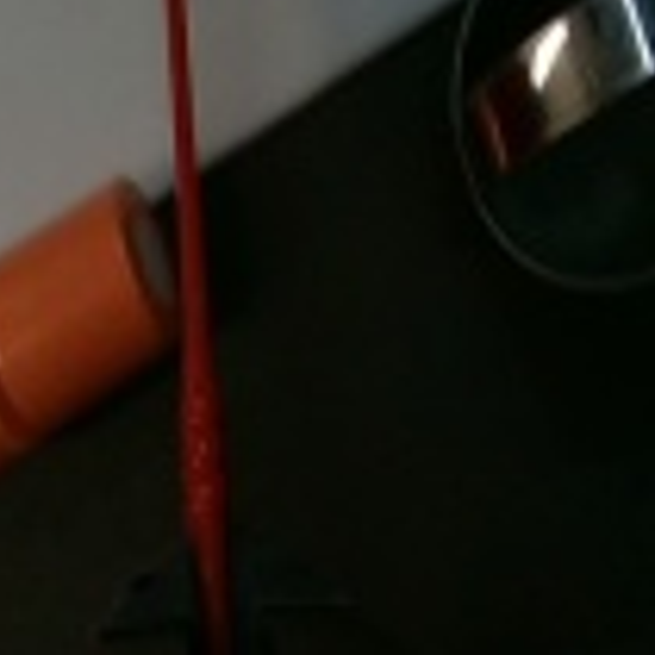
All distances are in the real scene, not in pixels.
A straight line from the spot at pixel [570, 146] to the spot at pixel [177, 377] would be 4 in long.
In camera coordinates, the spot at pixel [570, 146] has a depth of 8 in.
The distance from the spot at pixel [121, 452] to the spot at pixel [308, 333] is 2 in.
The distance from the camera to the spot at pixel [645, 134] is 8 in.
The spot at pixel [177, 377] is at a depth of 10 in.
